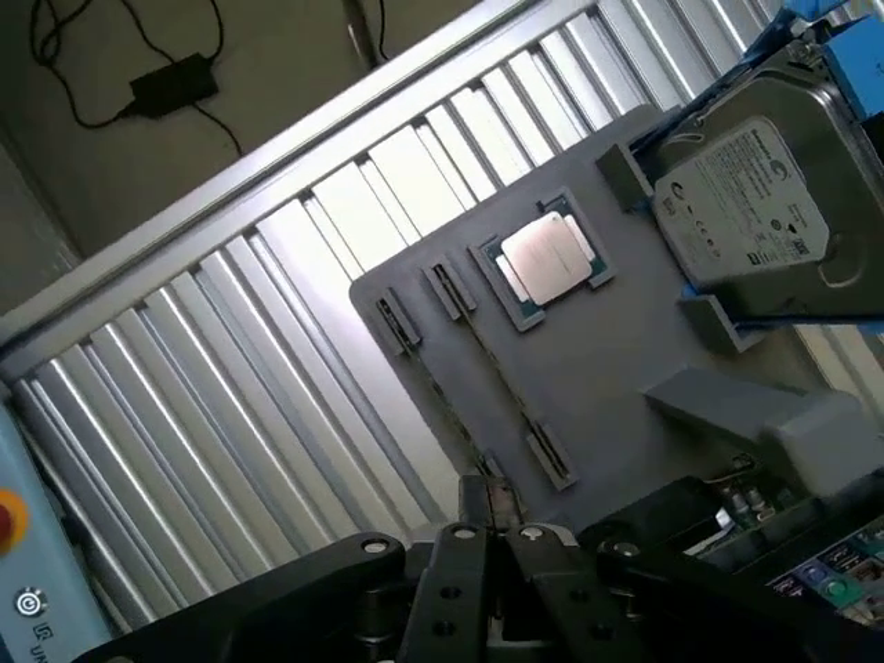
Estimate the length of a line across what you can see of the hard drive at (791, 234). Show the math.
Real span ≈ 10.0 cm
Opposite edges: (719, 96), (835, 317)
Span in pixels = sqrt((835 - 719)^2 + (317 - 96)^2) = 250 px
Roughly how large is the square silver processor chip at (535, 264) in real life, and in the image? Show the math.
Real span ≈ 4.9 cm
Opposite edges: (508, 281), (584, 236)
Span in pixels = sqrt((584 - 508)^2 + (281 - 236)^2) = 88 px
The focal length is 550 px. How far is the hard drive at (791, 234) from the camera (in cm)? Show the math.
Distance from the camera = focal length * real span / span in pixels = 550 * 10.0 / 250 = 22.0 cm
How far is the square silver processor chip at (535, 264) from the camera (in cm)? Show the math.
Distance from the camera = focal length * real span / span in pixels = 550 * 4.9 / 88 = 30.6 cm
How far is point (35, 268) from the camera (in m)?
1.09
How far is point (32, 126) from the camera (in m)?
1.19
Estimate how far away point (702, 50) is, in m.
0.32
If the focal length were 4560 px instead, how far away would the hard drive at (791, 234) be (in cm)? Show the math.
Distance from the camera = focal length * real span / span in pixels = 4560 * 10.0 / 250 = 182.4 cm
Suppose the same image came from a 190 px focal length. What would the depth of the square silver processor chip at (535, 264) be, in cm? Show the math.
Distance from the camera = focal length * real span / span in pixels = 190 * 4.9 / 88 = 10.6 cm
